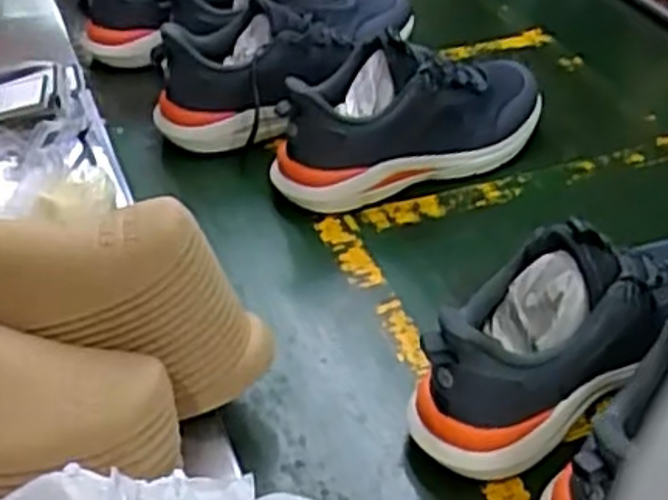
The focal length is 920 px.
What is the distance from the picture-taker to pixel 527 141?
3.368 ft

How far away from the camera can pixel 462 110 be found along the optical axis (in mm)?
946

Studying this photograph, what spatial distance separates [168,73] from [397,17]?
1.163 feet

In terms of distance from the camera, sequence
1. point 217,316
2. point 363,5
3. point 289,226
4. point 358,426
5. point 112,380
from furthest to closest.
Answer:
point 363,5 → point 289,226 → point 358,426 → point 217,316 → point 112,380

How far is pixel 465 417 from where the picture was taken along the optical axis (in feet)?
2.069

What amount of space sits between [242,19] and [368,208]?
27.8 centimetres

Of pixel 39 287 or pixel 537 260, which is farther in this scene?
pixel 537 260

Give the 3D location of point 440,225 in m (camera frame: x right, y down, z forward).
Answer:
(0.108, -0.025, 0.925)

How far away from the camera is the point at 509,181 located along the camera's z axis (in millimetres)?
978

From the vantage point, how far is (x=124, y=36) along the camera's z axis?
1.155 meters

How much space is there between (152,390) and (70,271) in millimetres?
94

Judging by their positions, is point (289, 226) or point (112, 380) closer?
point (112, 380)

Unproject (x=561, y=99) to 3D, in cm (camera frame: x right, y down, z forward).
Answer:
(27.2, -18.0, 108.9)

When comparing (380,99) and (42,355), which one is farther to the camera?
(380,99)

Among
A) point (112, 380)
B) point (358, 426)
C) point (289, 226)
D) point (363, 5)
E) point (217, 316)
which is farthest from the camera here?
point (363, 5)

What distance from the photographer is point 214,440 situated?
68.2 cm

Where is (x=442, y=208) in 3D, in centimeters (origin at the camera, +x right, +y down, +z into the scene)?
(11.2, -4.3, 94.1)

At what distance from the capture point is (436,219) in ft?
3.049

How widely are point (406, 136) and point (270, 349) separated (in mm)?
313

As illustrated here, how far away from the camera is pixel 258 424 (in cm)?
71.3

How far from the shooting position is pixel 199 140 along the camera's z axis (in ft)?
3.271

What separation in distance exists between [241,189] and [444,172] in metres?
0.214

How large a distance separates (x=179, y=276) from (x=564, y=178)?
19.51 inches
